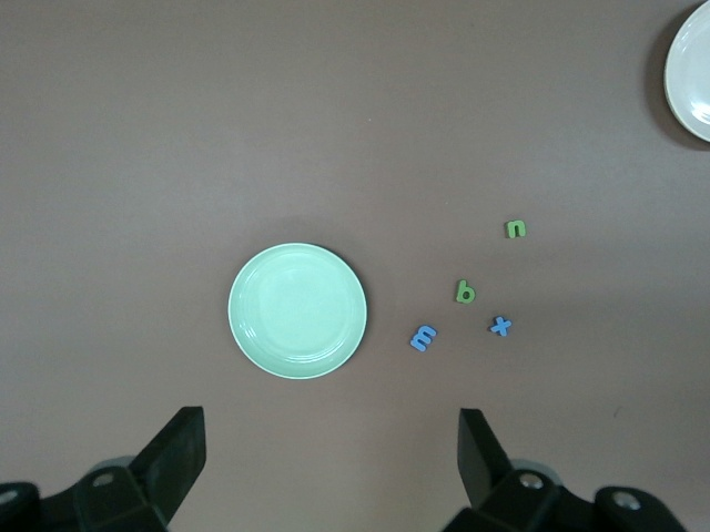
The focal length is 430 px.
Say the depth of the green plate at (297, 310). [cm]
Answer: 63.7 centimeters.
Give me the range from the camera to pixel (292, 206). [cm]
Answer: 62.2 centimeters.
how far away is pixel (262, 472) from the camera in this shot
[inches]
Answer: 26.5 inches.
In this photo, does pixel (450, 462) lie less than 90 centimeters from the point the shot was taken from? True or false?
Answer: True.
